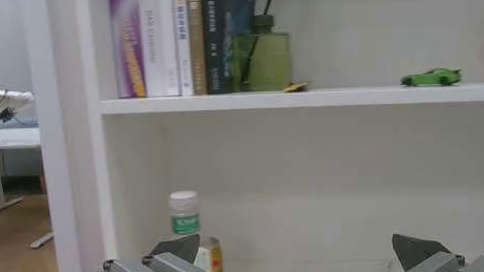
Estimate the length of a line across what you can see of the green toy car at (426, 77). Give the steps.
Real size ≈ 7.8 cm
Endpoints: (403, 77), (461, 77)
Apparent size = 461 − 403 = 58 px
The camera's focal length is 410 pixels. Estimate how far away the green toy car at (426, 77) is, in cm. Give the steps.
Depth = focal length × real size ÷ apparent size = 410 × 7.8 ÷ 58 = 55.1 cm
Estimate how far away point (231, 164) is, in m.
0.81
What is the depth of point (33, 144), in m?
2.79
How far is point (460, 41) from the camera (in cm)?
73.5
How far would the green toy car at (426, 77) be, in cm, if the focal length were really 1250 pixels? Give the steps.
Depth = focal length × real size ÷ apparent size = 1250 × 7.8 ÷ 58 = 168.1 cm
